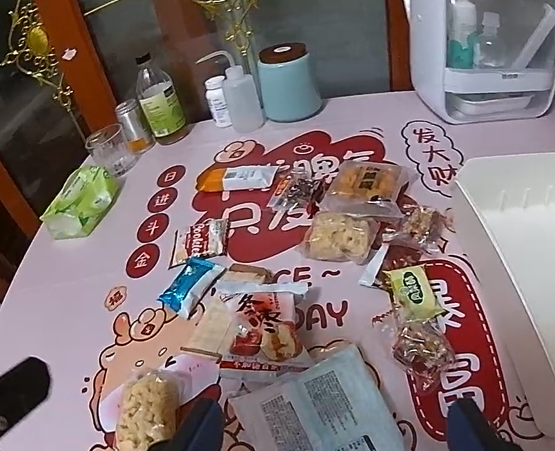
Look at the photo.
[request] At what distance from the camera does the empty white bin seen at (526, 165) appear? No need to be exact.
[reply] 41 centimetres.
[request] I want to know how far pixel (274, 219) is from the camera. No need to be exact.
[reply] 54 centimetres.
[request] Which is nearer to the camera, would you say: pixel (441, 200) or pixel (282, 310)?
[reply] Pixel (282, 310).
[request] Assess if pixel (202, 64) is at a larger distance from the camera than pixel (159, 409). Write 1 for yes and 0 for no.
[reply] 1
[request] Along the viewing direction, how far away is pixel (383, 292)? No need to be exact.
[reply] 41 centimetres.
[request] How far apart, point to point, are the empty white bin seen at (526, 165) and pixel (383, 292)? No need to be exact.
[reply] 25 centimetres.
[request] If I drew a straight line from pixel (159, 409) to pixel (441, 200), how long would it be? No need to be exact.
[reply] 43 centimetres.
